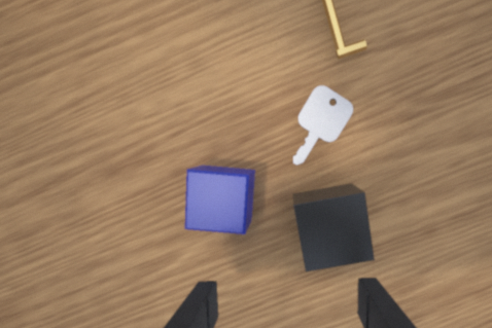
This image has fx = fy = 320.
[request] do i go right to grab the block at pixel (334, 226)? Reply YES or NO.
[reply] YES
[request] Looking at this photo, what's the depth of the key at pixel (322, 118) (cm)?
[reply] Roughly 17.6 cm from the viewpoint.
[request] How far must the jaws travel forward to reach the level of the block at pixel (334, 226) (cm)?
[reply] It's 0.7 cm.
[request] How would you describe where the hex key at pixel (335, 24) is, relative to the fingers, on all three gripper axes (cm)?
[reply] That's 2.5 cm right, 13.3 cm up and 3.5 cm forward.
